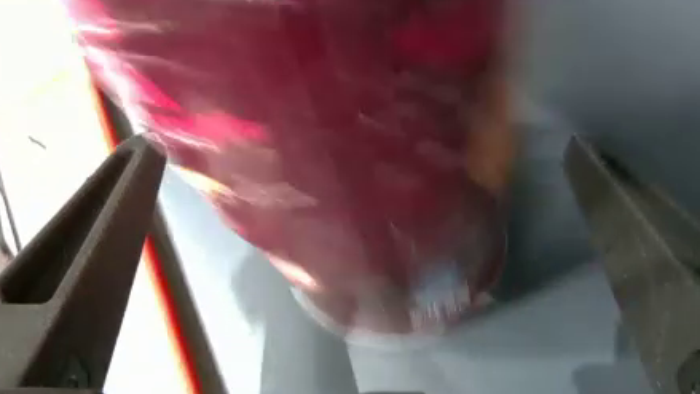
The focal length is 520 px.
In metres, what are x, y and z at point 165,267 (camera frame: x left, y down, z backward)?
(0.064, 0.024, -0.180)

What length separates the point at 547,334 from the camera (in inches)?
6.06

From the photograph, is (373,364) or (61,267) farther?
(373,364)

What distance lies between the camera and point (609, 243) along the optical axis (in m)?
0.106

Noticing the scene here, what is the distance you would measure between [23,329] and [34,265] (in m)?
0.014

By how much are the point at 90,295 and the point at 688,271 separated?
9.5 centimetres

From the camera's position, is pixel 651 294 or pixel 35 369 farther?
pixel 651 294

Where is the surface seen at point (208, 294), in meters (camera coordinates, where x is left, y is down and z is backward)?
(0.047, 0.032, -0.173)

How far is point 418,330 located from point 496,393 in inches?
1.04

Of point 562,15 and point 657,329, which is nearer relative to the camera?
point 657,329

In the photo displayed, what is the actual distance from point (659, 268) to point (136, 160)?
0.322 feet

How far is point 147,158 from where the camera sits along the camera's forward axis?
0.359 feet

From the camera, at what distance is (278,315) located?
0.168 metres

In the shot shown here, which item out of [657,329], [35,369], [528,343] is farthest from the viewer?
[528,343]

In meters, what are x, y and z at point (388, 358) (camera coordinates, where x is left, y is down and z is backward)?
(-0.011, 0.047, -0.157)

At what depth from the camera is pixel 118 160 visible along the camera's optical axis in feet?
0.343

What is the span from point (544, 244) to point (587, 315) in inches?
0.92

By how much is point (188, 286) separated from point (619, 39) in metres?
0.180

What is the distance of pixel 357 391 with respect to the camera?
155mm

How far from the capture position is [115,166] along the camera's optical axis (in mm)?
103

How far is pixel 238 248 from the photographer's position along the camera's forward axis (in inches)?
7.11

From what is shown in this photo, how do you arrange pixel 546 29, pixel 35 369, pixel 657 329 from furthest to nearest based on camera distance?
pixel 546 29
pixel 657 329
pixel 35 369

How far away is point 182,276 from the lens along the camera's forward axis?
6.98 inches
